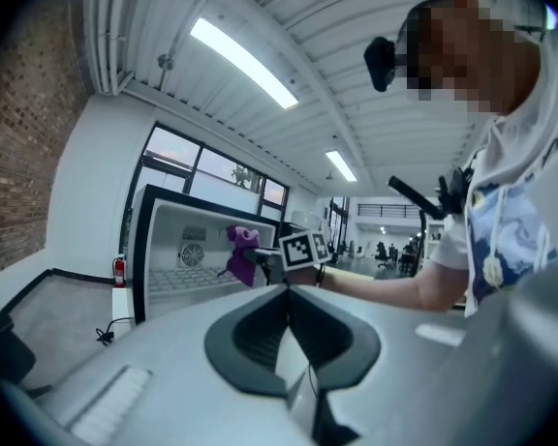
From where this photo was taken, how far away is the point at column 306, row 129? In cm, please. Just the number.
198.6

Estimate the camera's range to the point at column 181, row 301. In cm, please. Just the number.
43.4

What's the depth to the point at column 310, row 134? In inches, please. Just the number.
83.1

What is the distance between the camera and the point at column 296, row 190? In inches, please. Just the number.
152.2

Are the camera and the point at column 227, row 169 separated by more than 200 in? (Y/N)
N

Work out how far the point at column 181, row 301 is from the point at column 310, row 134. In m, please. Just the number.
2.540

